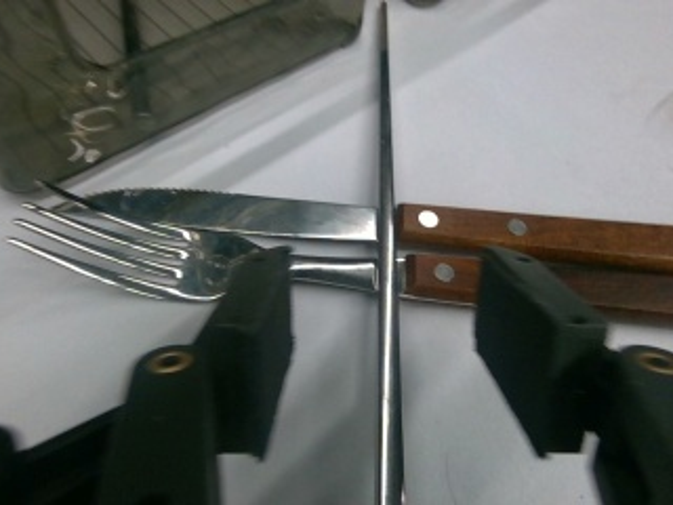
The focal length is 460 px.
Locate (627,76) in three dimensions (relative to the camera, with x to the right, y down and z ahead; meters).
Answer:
(0.130, -0.079, 0.201)

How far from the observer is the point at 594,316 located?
69 mm

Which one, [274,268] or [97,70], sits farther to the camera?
[97,70]

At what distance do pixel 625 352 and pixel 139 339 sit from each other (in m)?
0.113

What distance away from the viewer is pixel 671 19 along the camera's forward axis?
22.6 centimetres

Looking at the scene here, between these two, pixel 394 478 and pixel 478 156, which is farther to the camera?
pixel 478 156

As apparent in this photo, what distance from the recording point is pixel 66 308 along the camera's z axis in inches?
5.06

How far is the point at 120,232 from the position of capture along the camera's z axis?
0.459 feet

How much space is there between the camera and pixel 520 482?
0.113 m

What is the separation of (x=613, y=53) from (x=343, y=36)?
12.7cm

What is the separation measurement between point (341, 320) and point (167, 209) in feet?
0.216

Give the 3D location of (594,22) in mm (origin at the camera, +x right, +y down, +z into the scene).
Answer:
(127, -114, 221)

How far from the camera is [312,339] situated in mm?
128

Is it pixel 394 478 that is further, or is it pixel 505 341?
pixel 394 478

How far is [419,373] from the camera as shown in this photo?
12.5cm

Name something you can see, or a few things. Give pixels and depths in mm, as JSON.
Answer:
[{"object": "thin steel rod", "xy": [385, 211], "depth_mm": 147}]

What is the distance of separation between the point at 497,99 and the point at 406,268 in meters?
0.097

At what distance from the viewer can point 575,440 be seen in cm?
7.1
